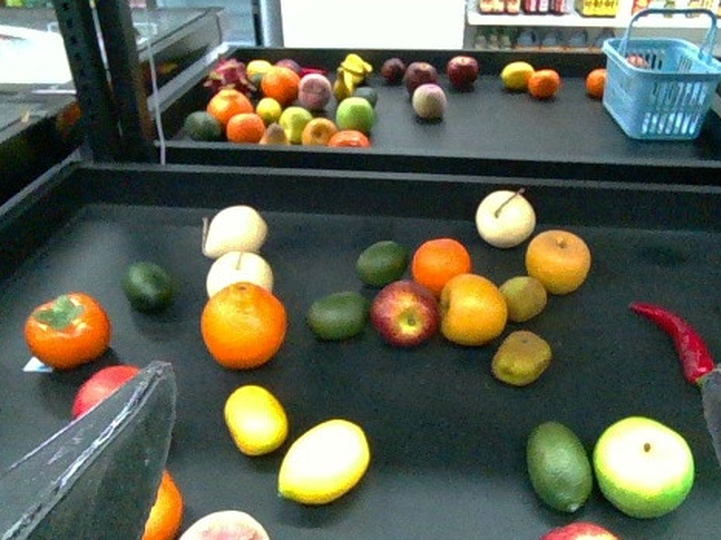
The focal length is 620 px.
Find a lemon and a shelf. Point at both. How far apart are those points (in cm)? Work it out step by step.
Lemon: pixel (323, 462), depth ≈ 55.2 cm
Shelf: pixel (433, 412), depth ≈ 67.4 cm
Gap in the image plane ≈ 10.9 cm
Depth gap = 67.4 - 55.2 = 12.2 cm
Total distance = sqrt(gap in the image plane^2 + depth gap^2) = sqrt(10.9^2 + 12.2^2) = 16.4 cm
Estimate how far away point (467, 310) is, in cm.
74.8
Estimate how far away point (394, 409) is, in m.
0.678
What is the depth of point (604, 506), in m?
0.573
